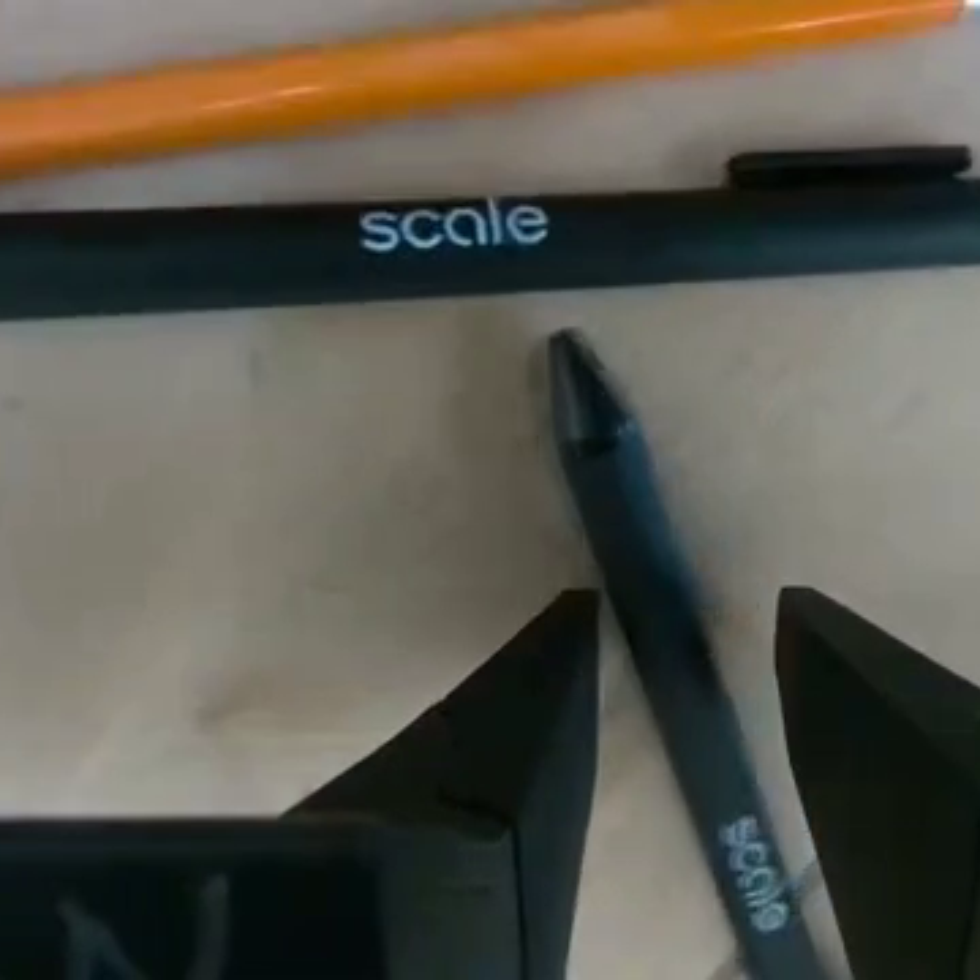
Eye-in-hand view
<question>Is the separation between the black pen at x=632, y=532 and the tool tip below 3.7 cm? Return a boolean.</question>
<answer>true</answer>
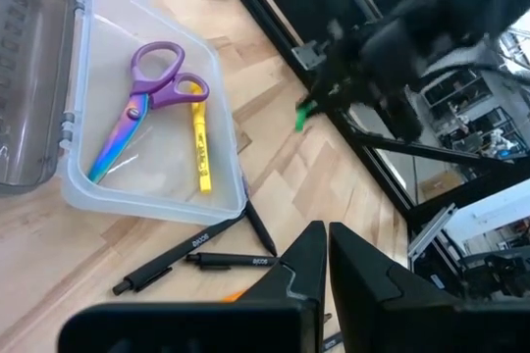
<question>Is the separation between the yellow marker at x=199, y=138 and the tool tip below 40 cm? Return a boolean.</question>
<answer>true</answer>
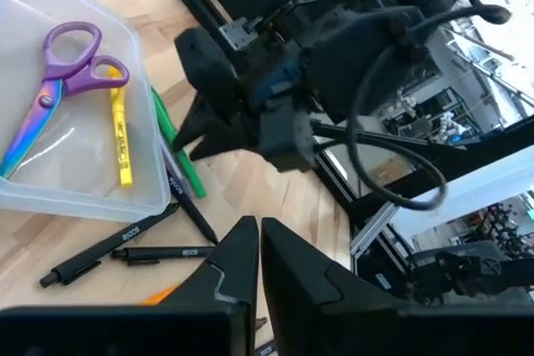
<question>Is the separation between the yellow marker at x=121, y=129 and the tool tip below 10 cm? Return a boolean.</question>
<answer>false</answer>
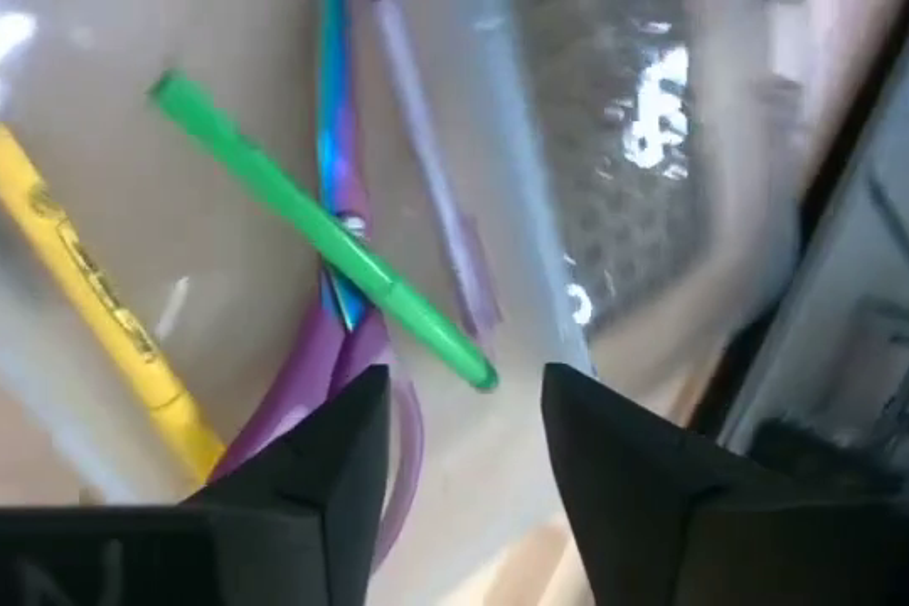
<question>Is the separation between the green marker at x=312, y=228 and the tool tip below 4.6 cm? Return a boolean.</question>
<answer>false</answer>
